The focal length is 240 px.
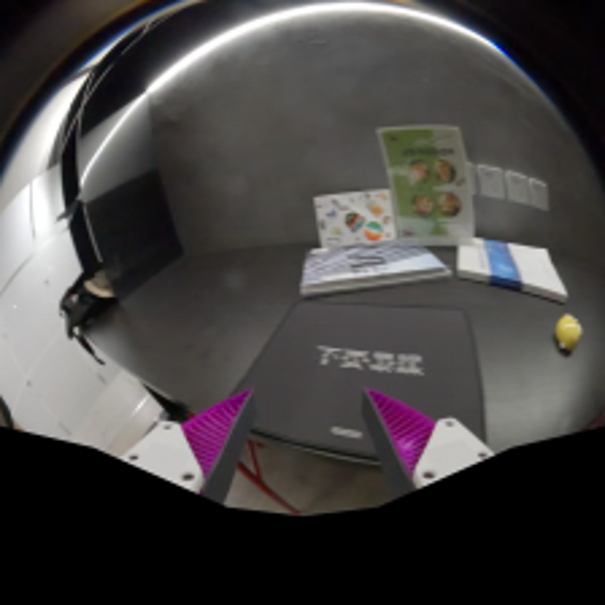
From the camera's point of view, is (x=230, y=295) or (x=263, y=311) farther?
(x=230, y=295)

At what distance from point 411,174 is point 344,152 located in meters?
0.204

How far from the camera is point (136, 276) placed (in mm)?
755

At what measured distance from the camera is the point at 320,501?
74.3cm

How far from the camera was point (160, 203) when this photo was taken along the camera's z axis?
83.3 centimetres

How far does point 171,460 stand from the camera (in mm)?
66

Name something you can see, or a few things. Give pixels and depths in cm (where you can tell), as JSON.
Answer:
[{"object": "pale grey wall", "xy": [271, 136], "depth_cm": 59.0}, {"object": "white-and-blue folded card", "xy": [511, 263]}, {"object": "flat dark grey rectangular mat", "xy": [374, 365], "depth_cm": 27.4}, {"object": "dull grey tabletop", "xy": [190, 303], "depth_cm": 52.6}, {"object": "small round yellow-green ball", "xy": [568, 330]}, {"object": "green-and-white printed leaflet", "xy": [425, 182], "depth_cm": 45.8}]

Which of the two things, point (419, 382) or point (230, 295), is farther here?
point (230, 295)

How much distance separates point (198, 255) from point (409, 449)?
1007mm

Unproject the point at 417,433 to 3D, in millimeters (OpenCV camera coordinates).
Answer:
(54, 63, 90)

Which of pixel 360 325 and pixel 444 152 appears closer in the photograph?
pixel 360 325

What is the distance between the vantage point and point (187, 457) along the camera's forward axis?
70 millimetres

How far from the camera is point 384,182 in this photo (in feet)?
1.849

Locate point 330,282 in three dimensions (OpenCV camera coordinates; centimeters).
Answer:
(5.3, -3.7, 44.3)

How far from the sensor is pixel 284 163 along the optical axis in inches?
24.81

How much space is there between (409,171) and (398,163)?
0.106ft

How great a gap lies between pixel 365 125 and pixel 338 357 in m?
0.593

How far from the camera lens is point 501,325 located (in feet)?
0.877
